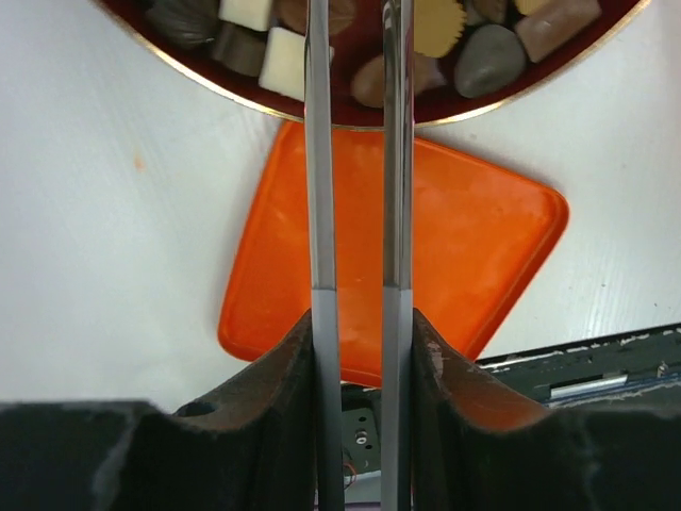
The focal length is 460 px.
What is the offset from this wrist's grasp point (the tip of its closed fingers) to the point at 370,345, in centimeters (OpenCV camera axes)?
(1.5, 4.7, 18.7)

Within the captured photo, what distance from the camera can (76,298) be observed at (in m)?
0.299

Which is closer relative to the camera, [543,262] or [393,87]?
[393,87]

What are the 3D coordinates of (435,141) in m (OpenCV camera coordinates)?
(0.053, -0.064, 0.255)

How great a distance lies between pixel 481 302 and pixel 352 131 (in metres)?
0.166

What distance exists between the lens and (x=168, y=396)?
1.165 ft

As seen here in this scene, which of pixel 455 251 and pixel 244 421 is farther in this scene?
pixel 455 251

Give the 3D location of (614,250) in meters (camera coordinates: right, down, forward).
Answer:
(0.192, -0.003, 0.309)

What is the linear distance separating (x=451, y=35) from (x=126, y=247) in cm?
21.5

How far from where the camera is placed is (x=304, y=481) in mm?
92

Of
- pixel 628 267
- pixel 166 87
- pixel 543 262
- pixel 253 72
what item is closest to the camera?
pixel 253 72

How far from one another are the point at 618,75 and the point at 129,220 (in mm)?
285

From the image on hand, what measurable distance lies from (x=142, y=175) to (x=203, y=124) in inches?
1.82

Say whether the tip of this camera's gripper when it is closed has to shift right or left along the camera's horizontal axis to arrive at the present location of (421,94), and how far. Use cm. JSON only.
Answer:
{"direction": "right", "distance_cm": 3.2}

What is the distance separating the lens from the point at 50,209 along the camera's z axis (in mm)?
263

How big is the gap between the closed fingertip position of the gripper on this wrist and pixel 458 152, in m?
0.141

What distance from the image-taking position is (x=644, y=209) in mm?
291

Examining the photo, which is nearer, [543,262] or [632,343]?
[543,262]

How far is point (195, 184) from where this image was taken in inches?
10.28

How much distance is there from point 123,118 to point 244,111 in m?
0.060

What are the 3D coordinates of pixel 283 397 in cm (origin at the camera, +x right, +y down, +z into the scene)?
(-1.0, 2.4, 7.9)

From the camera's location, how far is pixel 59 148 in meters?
0.245

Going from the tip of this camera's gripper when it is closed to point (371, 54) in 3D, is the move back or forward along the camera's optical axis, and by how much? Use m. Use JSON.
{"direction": "forward", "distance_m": 0.065}

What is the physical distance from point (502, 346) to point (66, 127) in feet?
1.051

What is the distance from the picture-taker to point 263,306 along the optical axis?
0.310 m

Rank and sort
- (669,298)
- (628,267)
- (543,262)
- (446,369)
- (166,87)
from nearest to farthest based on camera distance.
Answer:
(446,369) → (166,87) → (543,262) → (628,267) → (669,298)

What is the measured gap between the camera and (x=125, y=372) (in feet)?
1.110
